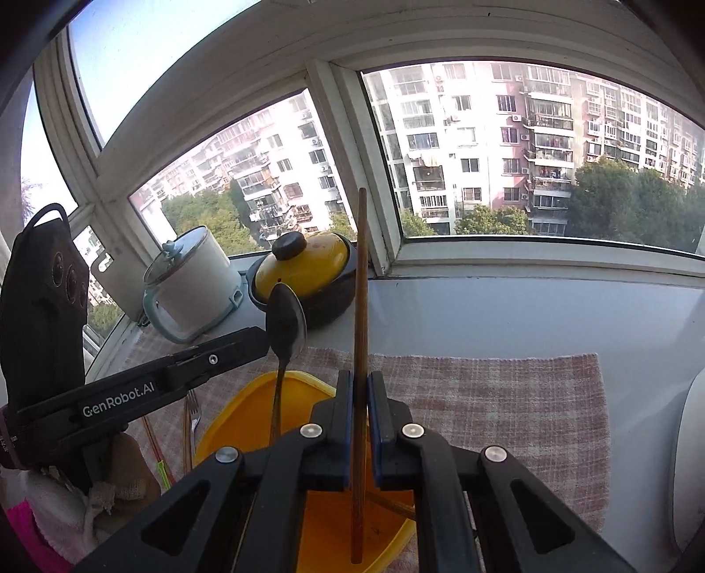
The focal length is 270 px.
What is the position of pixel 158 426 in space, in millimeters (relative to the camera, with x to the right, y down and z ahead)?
(-338, 205, 342)

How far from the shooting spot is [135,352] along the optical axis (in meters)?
0.513

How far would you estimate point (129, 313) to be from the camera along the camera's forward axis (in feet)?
1.975

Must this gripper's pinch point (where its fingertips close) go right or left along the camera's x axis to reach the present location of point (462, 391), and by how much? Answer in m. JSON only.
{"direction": "right", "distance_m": 0.116}

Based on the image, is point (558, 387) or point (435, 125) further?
point (435, 125)

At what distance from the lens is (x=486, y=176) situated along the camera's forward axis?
326mm

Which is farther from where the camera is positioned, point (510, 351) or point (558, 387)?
point (510, 351)

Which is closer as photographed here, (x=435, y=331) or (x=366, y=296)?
(x=366, y=296)

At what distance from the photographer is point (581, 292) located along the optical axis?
30.2 cm

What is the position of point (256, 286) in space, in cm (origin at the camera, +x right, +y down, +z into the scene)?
(-14.7, -3.0, 38.4)

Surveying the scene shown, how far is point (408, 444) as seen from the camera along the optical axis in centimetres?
7.3

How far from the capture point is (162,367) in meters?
0.087

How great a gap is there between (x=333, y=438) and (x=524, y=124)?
40.1 cm

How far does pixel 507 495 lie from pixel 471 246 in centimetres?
41.0

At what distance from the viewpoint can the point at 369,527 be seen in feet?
0.644

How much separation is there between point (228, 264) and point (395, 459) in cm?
51.2

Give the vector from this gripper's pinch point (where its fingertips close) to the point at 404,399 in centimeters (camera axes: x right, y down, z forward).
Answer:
(5.4, 6.6, 15.7)

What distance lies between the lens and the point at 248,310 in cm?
48.7

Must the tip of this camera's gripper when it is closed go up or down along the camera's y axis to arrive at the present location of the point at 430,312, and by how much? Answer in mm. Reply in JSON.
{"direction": "up", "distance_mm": 29}

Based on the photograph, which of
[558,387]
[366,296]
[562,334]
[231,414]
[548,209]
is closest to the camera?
[366,296]

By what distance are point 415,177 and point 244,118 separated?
289 millimetres

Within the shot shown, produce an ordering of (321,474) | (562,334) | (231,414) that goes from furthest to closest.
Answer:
(562,334) > (231,414) > (321,474)

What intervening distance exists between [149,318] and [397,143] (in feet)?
1.631

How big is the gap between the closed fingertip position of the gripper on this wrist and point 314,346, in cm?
25.7

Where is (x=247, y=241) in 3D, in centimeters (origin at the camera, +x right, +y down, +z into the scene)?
(-23.8, -14.5, 55.7)

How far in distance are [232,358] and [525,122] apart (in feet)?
1.354

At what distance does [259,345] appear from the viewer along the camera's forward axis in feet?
0.491
